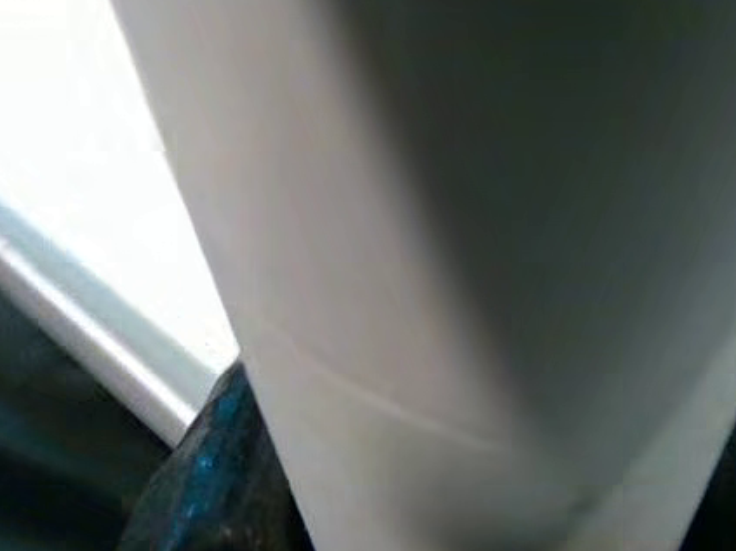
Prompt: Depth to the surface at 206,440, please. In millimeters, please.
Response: 66

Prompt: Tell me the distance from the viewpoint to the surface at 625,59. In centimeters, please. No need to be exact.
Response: 4

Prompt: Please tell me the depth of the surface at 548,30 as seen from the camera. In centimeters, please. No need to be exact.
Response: 4

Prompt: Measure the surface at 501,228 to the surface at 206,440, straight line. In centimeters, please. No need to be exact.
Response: 3

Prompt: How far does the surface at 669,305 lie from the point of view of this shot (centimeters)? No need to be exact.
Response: 6

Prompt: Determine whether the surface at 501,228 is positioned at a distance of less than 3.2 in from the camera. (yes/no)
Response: yes

